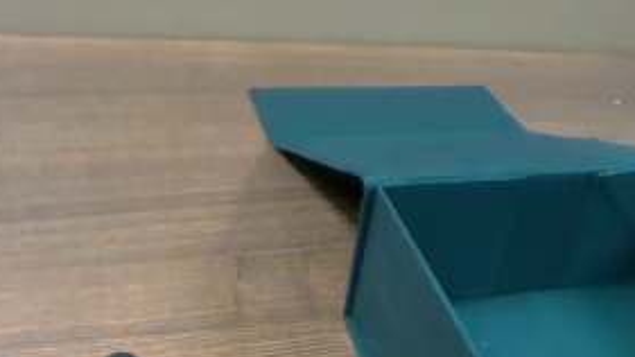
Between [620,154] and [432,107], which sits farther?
[432,107]

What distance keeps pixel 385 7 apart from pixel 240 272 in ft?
1.128

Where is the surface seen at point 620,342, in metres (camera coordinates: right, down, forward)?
(0.155, 0.084, 0.365)

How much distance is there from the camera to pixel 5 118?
482 mm

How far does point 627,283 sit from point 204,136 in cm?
27.8

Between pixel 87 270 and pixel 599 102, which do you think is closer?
pixel 87 270

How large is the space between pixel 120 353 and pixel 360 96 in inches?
12.24

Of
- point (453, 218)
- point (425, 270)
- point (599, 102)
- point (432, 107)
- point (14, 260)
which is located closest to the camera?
point (425, 270)

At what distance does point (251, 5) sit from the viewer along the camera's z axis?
618mm

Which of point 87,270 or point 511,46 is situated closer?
point 87,270

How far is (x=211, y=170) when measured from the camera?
45.9 centimetres

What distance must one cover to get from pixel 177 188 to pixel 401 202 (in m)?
0.163

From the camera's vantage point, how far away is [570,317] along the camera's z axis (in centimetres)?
37.8

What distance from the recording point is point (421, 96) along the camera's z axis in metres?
0.578

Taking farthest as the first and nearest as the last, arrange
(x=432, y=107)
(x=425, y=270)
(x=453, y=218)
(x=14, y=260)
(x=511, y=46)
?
(x=511, y=46) > (x=432, y=107) > (x=14, y=260) > (x=453, y=218) > (x=425, y=270)

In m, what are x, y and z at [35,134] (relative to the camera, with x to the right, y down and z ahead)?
(-0.174, -0.028, 0.471)

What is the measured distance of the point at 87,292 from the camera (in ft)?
1.180

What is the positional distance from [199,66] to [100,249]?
0.228 m

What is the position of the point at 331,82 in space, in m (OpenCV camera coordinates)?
(0.012, -0.076, 0.579)

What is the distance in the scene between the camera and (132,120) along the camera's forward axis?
49.8 cm

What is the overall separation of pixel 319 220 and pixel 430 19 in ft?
1.000

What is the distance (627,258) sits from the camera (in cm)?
39.0

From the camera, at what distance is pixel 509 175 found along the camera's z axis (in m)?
0.337
